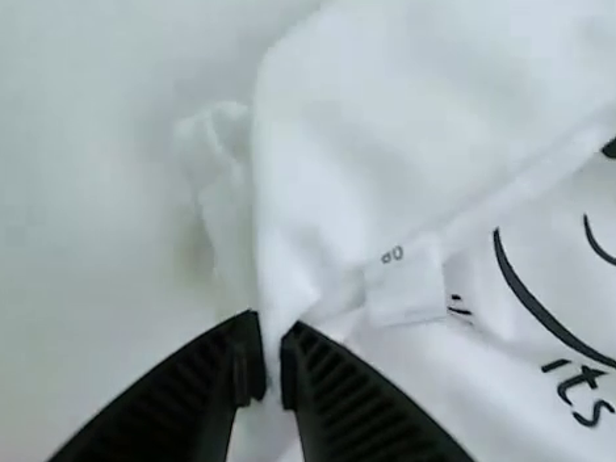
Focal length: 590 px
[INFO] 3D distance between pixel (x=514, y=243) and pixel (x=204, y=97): 0.111 m.
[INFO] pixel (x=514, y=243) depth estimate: 0.183 m.
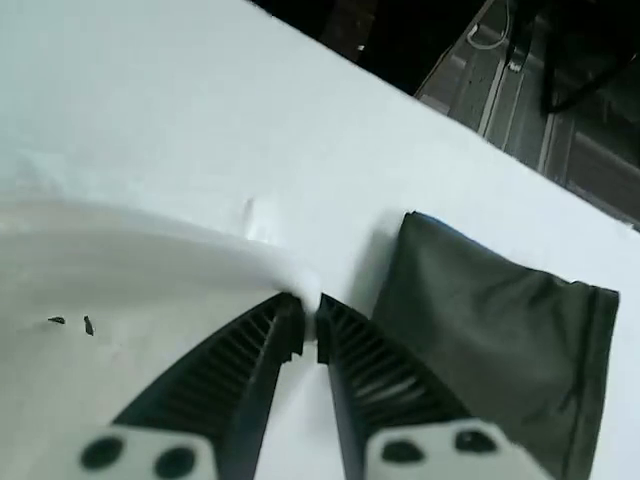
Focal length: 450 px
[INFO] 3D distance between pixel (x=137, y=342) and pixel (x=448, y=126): 0.324 m.
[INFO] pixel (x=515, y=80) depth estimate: 1.650 m.
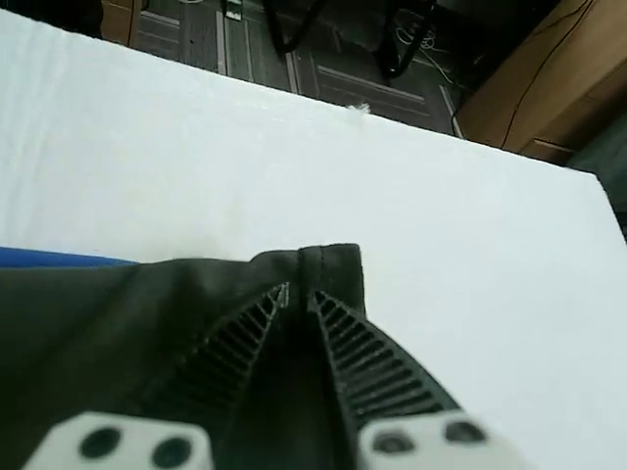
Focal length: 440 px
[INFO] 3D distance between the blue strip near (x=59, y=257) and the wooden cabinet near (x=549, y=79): 1.488 m.
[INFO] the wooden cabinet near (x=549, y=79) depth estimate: 1.333 m.
